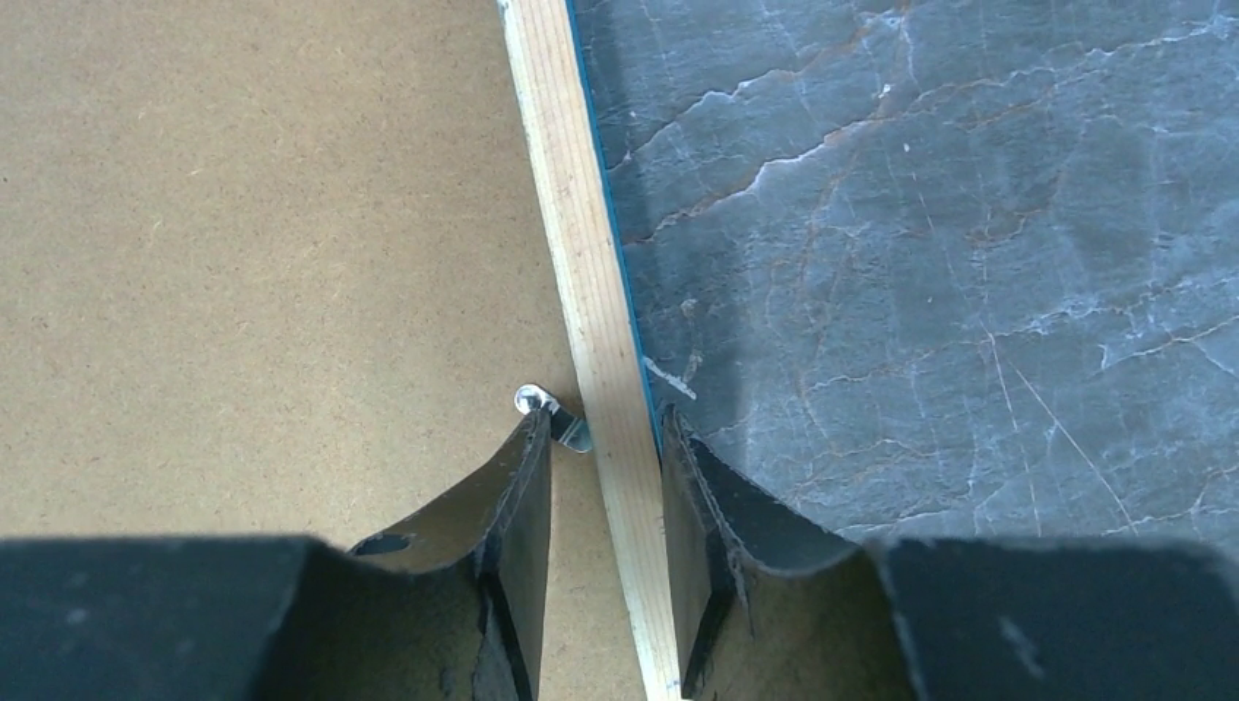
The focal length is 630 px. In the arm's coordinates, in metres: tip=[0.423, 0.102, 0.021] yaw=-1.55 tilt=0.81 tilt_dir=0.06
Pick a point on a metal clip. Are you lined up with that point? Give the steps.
Metal clip: pixel (570, 428)
Going straight down, the gripper lands at: (611, 418)
Gap right in the picture: about -0.011 m
Gap up in the picture: about -0.003 m
Picture right, in the arm's axes = (cos(yaw), sin(yaw)) = (cos(-1.55), sin(-1.55)) = (0.021, -1.000)
Picture up, in the arm's axes = (-sin(yaw), cos(yaw)) = (1.000, 0.021)
Move = gap right * picture right + gap up * picture up = -0.011 * (0.021, -1.000) + (-0.003) * (1.000, 0.021) = (-0.003, 0.011) m
Target = tip + move = (0.423, 0.102) + (-0.003, 0.011) = (0.420, 0.113) m
Length of the move = sqrt((-0.003)^2 + 0.011^2) = 0.011 m
Lined up (within 0.02 m)? 0.011 < 0.02, so yes
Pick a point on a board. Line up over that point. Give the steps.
Board: pixel (247, 247)
Going straight down, the gripper lands at: (611, 418)
Gap right in the picture: about -0.090 m
Gap up in the picture: about 0.042 m
Picture right, in the arm's axes = (cos(yaw), sin(yaw)) = (cos(-1.55), sin(-1.55)) = (0.021, -1.000)
Picture up, in the arm's axes = (-sin(yaw), cos(yaw)) = (1.000, 0.021)
Move = gap right * picture right + gap up * picture up = -0.090 * (0.021, -1.000) + 0.042 * (1.000, 0.021) = (0.040, 0.091) m
Target = tip + move = (0.423, 0.102) + (0.040, 0.091) = (0.463, 0.193) m
Length of the move = sqrt(0.040^2 + 0.091^2) = 0.099 m
Lined up already (within 0.02 m)? 0.099 >= 0.02, so no
